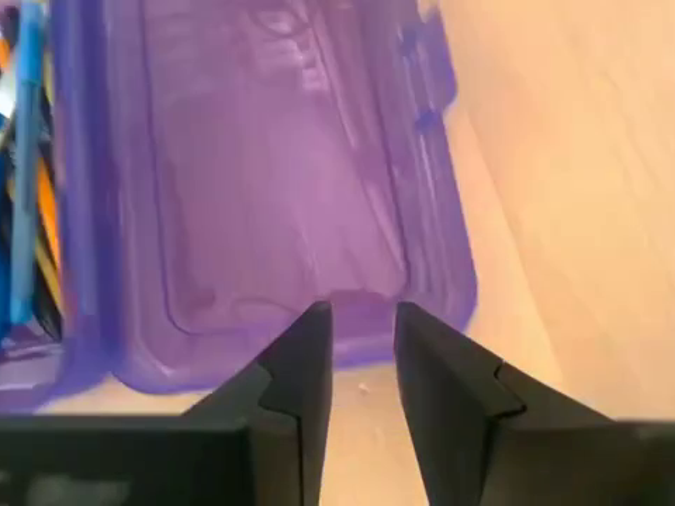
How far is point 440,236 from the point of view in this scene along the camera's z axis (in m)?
0.17

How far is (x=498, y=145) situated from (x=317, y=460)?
0.476 ft

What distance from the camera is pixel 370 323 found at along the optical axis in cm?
17.4

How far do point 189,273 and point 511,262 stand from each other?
5.02 inches

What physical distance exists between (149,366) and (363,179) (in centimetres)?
11.4

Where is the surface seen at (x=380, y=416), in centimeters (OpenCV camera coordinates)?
(1.6, 6.1, 17.0)

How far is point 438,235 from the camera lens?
17.4 cm

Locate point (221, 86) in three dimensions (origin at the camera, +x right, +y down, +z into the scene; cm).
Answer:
(-5.3, -7.5, 20.5)

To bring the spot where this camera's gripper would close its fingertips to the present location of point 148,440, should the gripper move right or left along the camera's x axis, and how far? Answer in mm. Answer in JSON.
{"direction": "left", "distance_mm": 21}

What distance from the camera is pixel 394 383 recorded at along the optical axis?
0.562 ft

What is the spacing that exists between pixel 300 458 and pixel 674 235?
0.17 m

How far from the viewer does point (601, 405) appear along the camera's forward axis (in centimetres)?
15.8

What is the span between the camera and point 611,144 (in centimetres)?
17.6

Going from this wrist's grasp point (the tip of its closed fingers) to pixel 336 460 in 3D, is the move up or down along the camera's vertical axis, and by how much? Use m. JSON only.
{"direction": "down", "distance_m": 0.058}

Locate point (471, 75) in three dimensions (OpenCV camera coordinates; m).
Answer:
(0.055, -0.074, 0.190)

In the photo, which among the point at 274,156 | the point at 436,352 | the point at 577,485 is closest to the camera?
the point at 577,485

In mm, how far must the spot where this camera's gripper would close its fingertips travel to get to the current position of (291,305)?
75

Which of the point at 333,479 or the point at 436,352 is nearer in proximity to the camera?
the point at 436,352

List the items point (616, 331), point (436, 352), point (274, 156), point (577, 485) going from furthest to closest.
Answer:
point (274, 156) → point (616, 331) → point (436, 352) → point (577, 485)

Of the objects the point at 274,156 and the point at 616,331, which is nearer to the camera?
the point at 616,331

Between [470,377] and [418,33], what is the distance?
0.546 feet

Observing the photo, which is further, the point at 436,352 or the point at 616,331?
the point at 616,331

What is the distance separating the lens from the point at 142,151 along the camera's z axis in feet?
0.66

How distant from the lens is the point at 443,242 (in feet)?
0.57

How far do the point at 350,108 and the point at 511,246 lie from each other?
3.38 inches

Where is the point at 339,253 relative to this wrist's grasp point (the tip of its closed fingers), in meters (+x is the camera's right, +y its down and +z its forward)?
(-0.006, -0.018, 0.072)

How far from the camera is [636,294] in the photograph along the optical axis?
164 millimetres
